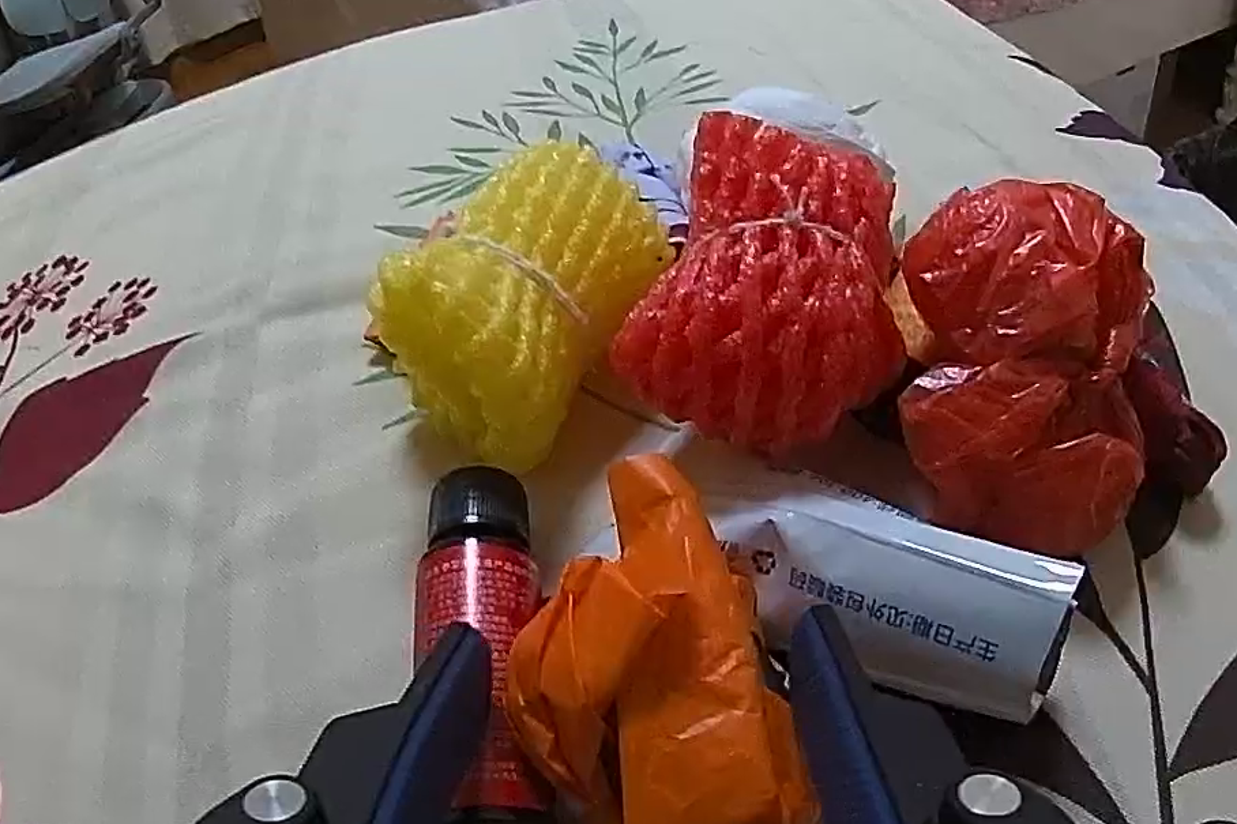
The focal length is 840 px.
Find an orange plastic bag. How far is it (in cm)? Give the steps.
Location: (636, 699)
Edges: (520, 742), (757, 648)
Size in the image = sqrt((757 - 520)**2 + (742 - 648)**2) = 255 px
Actual size ~ 3.6 cm
Distance from the camera = focal length * actual size / size in the image = 840 * 3.6 / 255 = 11.9 cm
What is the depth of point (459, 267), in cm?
15.4
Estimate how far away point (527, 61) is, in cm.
34.7
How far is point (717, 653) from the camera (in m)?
0.113
